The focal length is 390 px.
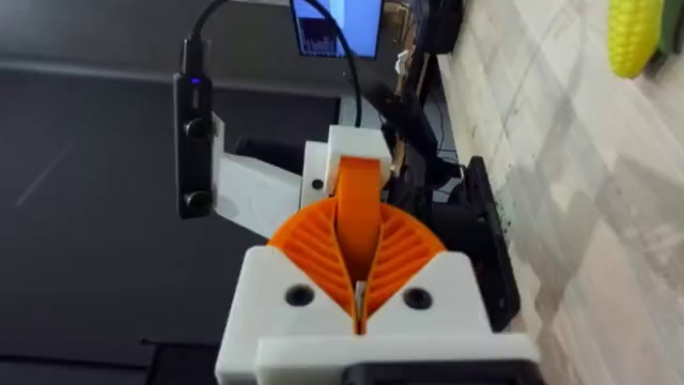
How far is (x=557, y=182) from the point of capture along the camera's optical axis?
307 millimetres

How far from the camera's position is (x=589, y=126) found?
273 mm

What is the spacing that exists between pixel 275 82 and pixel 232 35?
23.92 inches

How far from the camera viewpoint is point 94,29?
351.9 centimetres

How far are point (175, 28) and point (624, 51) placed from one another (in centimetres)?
402.5

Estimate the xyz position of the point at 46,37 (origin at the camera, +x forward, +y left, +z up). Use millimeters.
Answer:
(3516, 2698, 1345)

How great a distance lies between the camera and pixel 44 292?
94.50 inches

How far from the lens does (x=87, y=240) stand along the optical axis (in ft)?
8.764

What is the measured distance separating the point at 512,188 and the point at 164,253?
2739 millimetres

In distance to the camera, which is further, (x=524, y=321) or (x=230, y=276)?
(x=230, y=276)

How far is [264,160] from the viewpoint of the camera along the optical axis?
34.0 cm

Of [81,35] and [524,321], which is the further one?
[81,35]

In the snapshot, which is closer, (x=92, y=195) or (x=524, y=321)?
(x=524, y=321)

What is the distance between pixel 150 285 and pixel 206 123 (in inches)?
101.56

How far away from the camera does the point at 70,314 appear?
2.329 meters

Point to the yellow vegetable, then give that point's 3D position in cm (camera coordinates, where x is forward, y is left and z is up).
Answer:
(636, 37), at (20.6, -15.4, 7.9)

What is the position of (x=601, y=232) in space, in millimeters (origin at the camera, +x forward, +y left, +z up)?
(251, -164, -29)

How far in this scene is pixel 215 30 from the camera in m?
3.760
